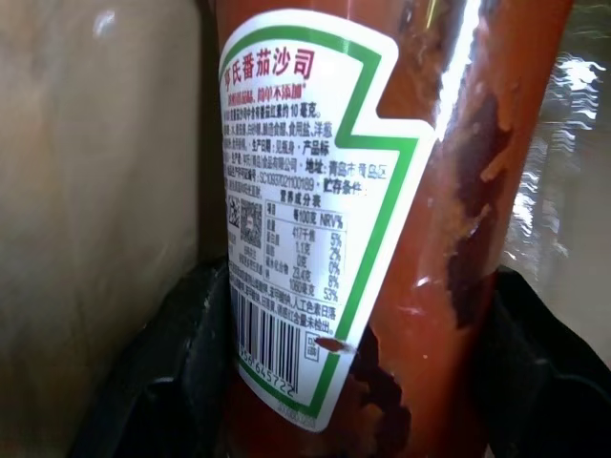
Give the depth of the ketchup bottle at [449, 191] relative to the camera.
Approximately 5.9 cm.
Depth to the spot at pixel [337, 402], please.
Approximately 6.6 cm.
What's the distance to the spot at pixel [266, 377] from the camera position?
Approximately 7.0 cm.
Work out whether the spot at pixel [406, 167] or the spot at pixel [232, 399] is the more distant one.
The spot at pixel [232, 399].
